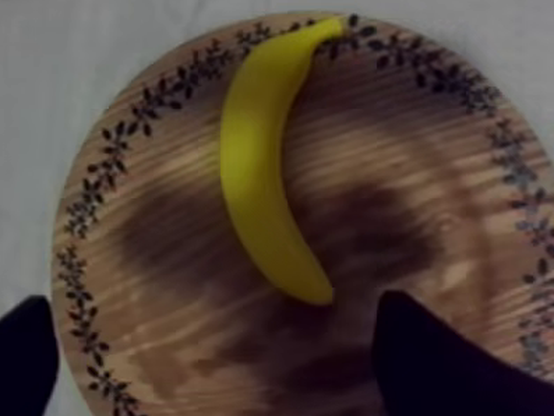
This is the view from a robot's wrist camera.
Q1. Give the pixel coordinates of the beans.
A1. I can't see the beans here.

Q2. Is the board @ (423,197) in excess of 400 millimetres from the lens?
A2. No

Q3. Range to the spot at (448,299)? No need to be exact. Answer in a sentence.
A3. I'd estimate 280 millimetres.

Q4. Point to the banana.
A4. (265,159)

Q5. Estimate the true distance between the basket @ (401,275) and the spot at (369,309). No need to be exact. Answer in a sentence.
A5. I don't see any basket in this image.

